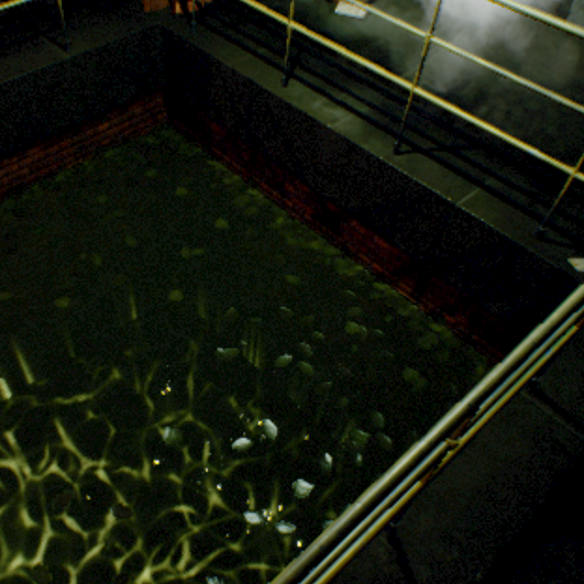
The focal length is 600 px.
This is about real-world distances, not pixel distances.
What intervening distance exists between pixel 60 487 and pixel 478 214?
6284mm

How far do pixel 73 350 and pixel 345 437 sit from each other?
12.9ft

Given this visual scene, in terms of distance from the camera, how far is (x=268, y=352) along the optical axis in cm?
805

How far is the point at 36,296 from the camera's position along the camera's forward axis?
23.1 ft

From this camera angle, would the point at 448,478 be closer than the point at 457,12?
Yes

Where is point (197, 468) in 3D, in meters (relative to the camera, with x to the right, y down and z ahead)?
(-1.34, 2.49, 8.15)

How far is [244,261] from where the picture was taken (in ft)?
24.0

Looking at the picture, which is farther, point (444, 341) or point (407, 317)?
point (407, 317)

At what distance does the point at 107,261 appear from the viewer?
763 centimetres

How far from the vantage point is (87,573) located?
7155mm

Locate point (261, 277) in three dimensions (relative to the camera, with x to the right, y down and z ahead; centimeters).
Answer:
(-40, -15, 722)

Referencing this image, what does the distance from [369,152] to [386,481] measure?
3660 mm

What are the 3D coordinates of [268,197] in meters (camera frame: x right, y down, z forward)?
(-0.27, -0.96, 6.29)

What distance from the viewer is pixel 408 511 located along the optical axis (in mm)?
3014

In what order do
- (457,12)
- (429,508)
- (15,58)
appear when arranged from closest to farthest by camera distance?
(429,508)
(15,58)
(457,12)

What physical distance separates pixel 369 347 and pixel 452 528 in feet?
11.2

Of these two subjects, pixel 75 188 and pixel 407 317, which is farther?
pixel 75 188

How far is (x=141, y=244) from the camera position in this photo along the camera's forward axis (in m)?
7.95

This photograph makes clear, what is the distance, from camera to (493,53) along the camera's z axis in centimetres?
569

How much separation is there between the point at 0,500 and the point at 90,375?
206 cm

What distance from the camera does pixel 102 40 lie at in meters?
5.74

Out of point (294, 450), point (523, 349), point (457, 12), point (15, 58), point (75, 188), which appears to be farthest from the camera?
point (294, 450)

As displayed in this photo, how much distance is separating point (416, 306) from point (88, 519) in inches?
204
